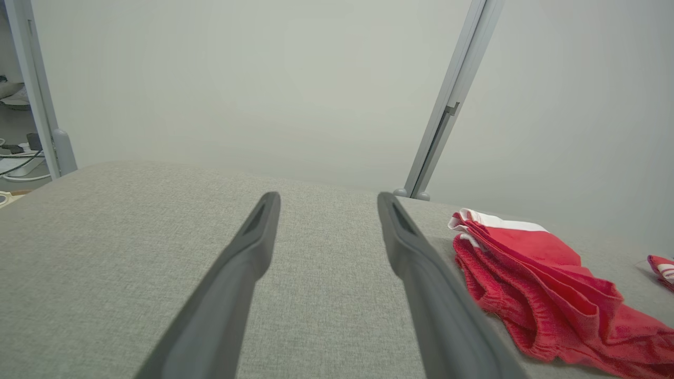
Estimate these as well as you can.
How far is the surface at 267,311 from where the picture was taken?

20.5 cm.

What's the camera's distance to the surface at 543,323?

19.9 cm.

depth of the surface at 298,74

61.3 cm.

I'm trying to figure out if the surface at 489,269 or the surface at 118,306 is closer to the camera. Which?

The surface at 118,306.

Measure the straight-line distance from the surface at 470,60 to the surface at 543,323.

58.1 cm.

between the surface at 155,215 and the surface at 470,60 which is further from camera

The surface at 470,60.

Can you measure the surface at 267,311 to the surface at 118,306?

11.1 cm.

